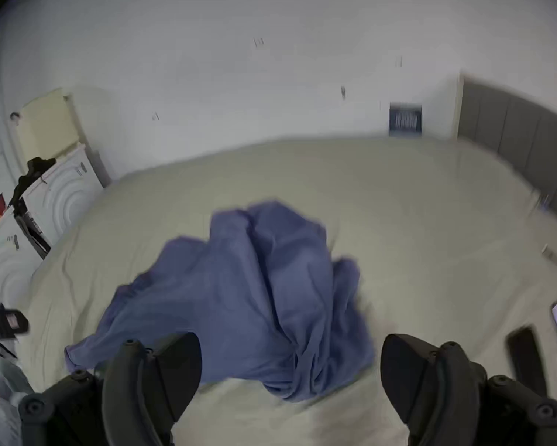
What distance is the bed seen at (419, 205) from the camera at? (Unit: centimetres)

about 39.1 cm

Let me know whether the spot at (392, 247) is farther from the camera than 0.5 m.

no

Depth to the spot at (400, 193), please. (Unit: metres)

about 0.437 m

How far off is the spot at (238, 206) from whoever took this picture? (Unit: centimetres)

about 51.6 cm

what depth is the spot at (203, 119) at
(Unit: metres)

about 0.959 m

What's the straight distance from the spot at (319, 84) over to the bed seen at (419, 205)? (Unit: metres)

about 0.726 m

